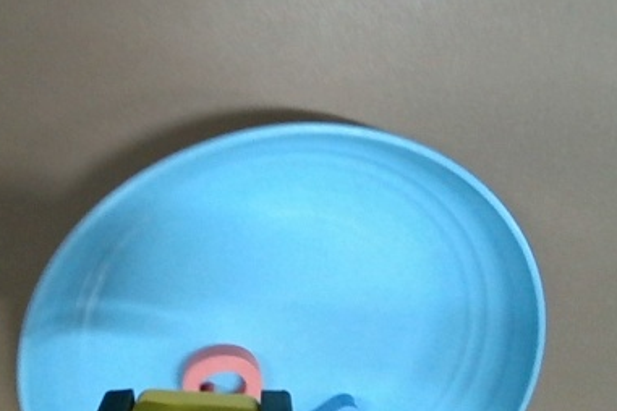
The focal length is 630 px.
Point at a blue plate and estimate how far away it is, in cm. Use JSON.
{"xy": [334, 248], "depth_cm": 24.0}
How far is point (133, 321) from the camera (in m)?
0.239
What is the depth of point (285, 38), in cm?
21.3
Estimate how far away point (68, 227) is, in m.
0.227
